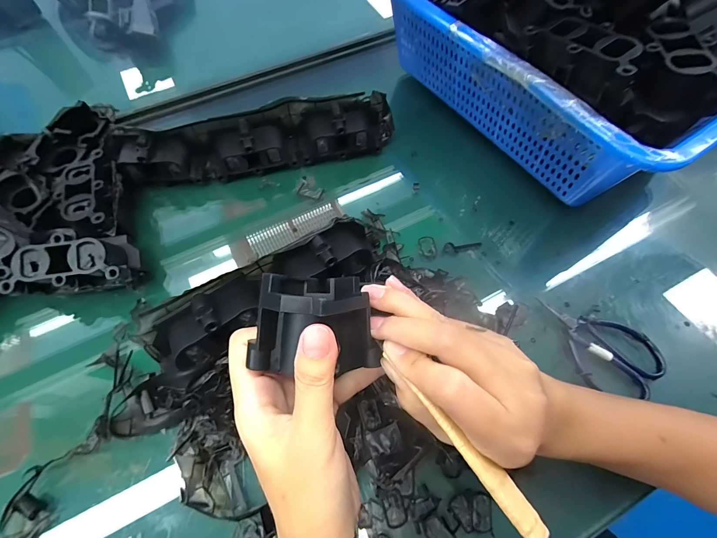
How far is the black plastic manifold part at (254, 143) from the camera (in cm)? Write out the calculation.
Endpoints: (117, 163), (392, 114)
Actual span ≈ 32.7 cm
Span in the image = √((392 - 117)² + (163 - 114)²) = 279 px
Focal length ≈ 330 px
Distance = focal length × actual span / span in the image = 330 × 32.7 / 279 = 38.7 cm
